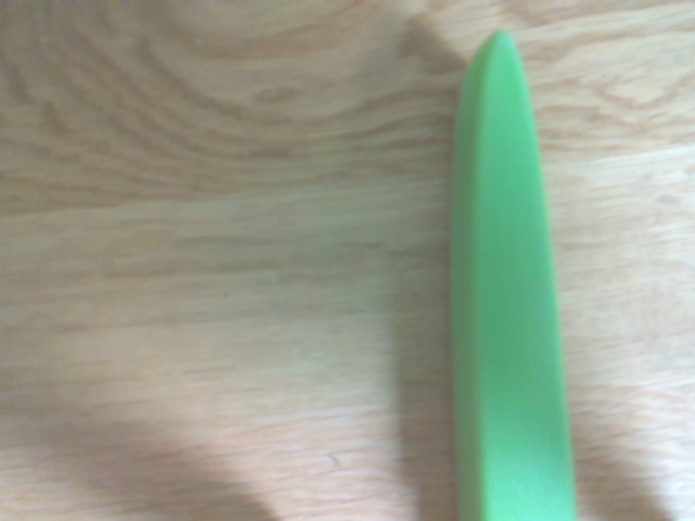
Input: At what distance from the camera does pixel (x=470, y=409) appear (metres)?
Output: 0.124 metres
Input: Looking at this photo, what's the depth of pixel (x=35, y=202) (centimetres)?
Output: 14.4 centimetres
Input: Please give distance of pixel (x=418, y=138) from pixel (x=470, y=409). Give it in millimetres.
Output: 59 millimetres
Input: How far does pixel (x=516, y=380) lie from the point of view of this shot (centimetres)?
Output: 12.1 centimetres
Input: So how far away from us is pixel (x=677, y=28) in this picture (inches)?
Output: 5.8 inches
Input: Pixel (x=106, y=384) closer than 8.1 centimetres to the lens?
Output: no
